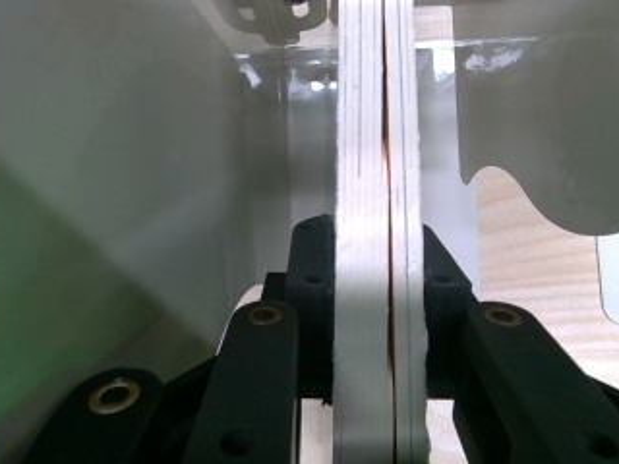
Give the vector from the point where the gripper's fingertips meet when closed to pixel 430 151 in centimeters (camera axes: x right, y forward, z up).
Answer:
(4.2, 7.8, 4.3)

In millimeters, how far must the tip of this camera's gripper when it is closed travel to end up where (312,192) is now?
80

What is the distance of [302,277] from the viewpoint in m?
0.082

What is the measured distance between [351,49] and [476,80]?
0.405ft

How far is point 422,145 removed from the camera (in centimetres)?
19.0

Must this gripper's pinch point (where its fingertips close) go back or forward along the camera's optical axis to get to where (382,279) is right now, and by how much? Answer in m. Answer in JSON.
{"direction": "back", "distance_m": 0.038}

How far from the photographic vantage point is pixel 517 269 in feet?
0.611

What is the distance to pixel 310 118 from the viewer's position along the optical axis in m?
0.189

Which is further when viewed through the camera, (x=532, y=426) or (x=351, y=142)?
(x=351, y=142)

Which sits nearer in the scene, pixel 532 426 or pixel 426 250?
pixel 532 426

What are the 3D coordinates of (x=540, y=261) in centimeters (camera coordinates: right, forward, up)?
(10.5, 18.6, -1.4)

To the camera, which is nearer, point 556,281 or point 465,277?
point 465,277

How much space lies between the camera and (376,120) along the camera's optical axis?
3.09 inches

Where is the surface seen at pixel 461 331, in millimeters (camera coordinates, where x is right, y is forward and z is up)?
(27, 75, -18)

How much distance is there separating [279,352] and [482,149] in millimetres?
159

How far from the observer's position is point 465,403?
0.239ft

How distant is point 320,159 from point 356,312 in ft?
0.405

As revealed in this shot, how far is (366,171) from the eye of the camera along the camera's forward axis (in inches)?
3.04

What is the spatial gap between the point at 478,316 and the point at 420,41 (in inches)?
6.31

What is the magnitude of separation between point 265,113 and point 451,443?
6.71 inches

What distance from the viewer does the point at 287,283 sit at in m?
0.080

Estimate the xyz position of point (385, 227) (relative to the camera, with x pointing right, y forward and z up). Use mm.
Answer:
(14, 76, 1)

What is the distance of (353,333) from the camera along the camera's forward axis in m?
0.073

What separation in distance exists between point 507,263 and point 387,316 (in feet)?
0.445

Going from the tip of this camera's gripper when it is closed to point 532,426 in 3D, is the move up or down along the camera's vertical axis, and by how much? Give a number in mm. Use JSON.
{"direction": "down", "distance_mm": 17}

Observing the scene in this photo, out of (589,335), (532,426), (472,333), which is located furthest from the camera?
(589,335)

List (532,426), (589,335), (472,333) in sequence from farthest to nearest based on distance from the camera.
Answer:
(589,335)
(472,333)
(532,426)
